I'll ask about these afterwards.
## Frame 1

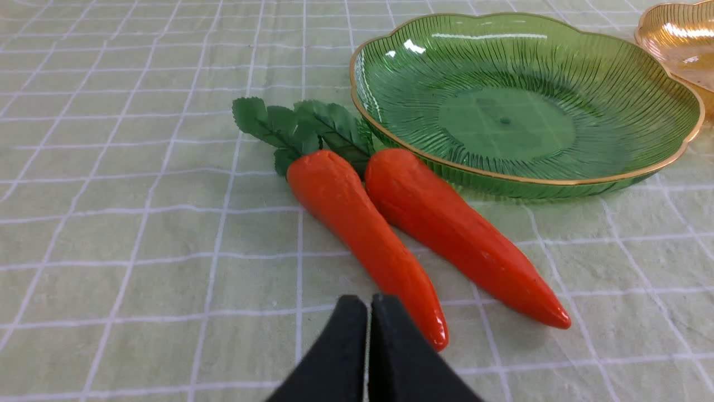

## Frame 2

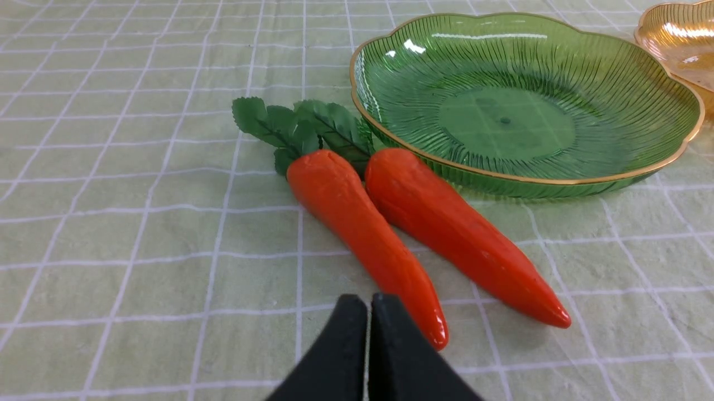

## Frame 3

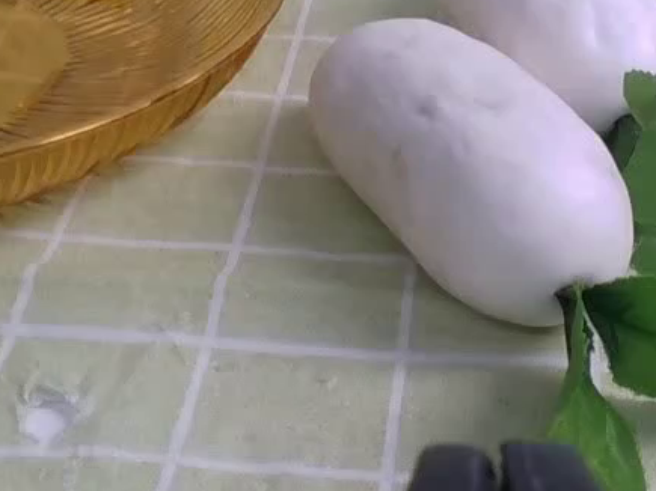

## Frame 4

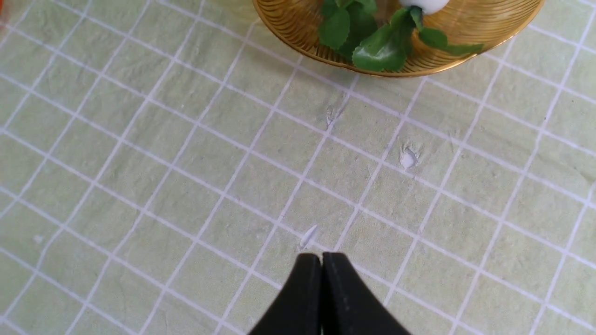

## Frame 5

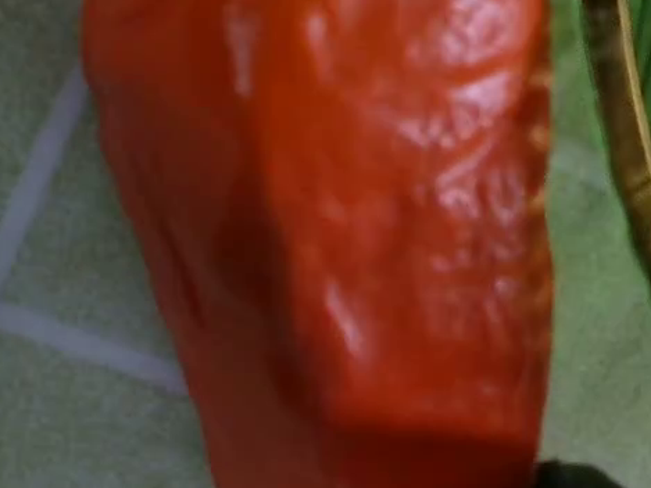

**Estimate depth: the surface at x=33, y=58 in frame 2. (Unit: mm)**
467 mm

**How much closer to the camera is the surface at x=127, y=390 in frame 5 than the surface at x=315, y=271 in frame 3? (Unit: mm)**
235 mm

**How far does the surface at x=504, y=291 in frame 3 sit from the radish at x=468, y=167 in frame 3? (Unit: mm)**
31 mm

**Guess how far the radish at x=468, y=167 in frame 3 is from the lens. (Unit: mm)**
328 mm

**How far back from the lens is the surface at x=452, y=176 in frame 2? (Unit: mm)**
312 mm

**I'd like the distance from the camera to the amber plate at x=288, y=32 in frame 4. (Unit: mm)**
327 mm

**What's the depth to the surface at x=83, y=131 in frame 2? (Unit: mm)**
384 mm

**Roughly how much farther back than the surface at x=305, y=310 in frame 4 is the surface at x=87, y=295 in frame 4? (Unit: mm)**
229 mm

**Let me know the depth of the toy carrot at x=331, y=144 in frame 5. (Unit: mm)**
93 mm

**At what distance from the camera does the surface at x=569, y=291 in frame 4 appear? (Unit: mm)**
296 mm

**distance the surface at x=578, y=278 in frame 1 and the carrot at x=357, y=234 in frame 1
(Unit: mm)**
126 mm

